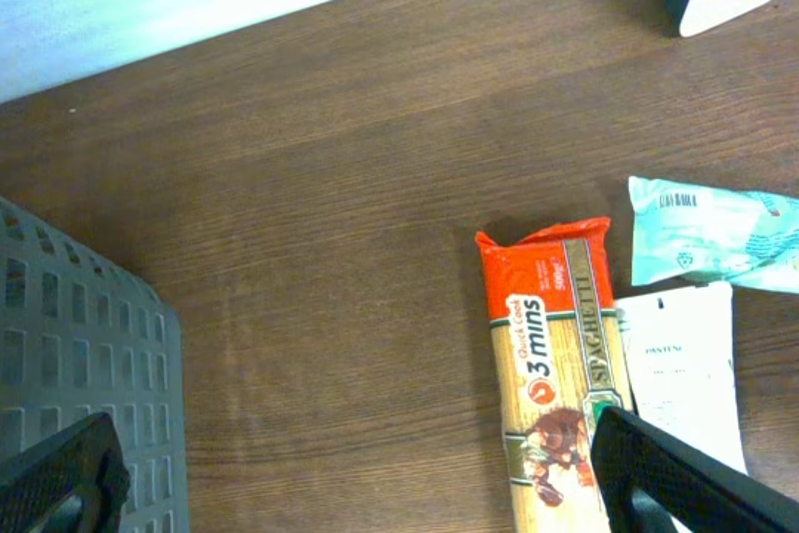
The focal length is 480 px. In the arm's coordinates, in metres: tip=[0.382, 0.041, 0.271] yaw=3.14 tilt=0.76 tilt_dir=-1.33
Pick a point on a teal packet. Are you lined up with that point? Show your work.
Teal packet: at (744, 239)
Where the gripper would land if it went straight down: (439, 415)
Gap right in the image ≈ 0.207 m
Gap up in the image ≈ 0.114 m
Image right, in the arm's axes = (cos(yaw), sin(yaw)) = (cos(3.14), sin(3.14)) = (-1.000, 0.002)
Image up, in the arm's axes = (-sin(yaw), cos(yaw)) = (-0.002, -1.000)
Move = gap right × image right + gap up × image up = 0.207 × (-1.000, 0.002) + 0.114 × (-0.002, -1.000) = (-0.207, -0.114) m
Goal = tip + move = (0.382, 0.041) + (-0.207, -0.114) = (0.175, -0.073) m
Length of the move = √((-0.207)² + (-0.114)²) = 0.236 m
Lined up (within 0.02 m)? 0.236 ≥ 0.02, so no
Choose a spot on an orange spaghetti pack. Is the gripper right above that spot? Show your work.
Orange spaghetti pack: at (554, 320)
Where the gripper would land if it went straight down: (439, 415)
Gap right in the image ≈ 0.081 m
Gap up in the image ≈ 0.062 m
Image right, in the arm's axes = (cos(yaw), sin(yaw)) = (cos(3.14), sin(3.14)) = (-1.000, 0.002)
Image up, in the arm's axes = (-sin(yaw), cos(yaw)) = (-0.002, -1.000)
Move = gap right × image right + gap up × image up = 0.081 × (-1.000, 0.002) + 0.062 × (-0.002, -1.000) = (-0.081, -0.062) m
Goal = tip + move = (0.382, 0.041) + (-0.081, -0.062) = (0.301, -0.021) m
Length of the move = √((-0.081)² + (-0.062)²) = 0.102 m
Lined up (within 0.02 m)? 0.102 ≥ 0.02, so no
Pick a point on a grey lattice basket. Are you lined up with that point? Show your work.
Grey lattice basket: at (34, 335)
Where the gripper would land if it went straight down: (439, 415)
Gap right in the image ≈ -0.182 m
Gap up in the image ≈ 0.037 m
Image right, in the arm's axes = (cos(yaw), sin(yaw)) = (cos(3.14), sin(3.14)) = (-1.000, 0.002)
Image up, in the arm's axes = (-sin(yaw), cos(yaw)) = (-0.002, -1.000)
Move = gap right × image right + gap up × image up = -0.182 × (-1.000, 0.002) + 0.037 × (-0.002, -1.000) = (0.182, -0.037) m
Goal = tip + move = (0.382, 0.041) + (0.182, -0.037) = (0.564, 0.004) m
Length of the move = √(0.182² + (-0.037)²) = 0.186 m
Lined up (within 0.02 m)? 0.186 ≥ 0.02, so no
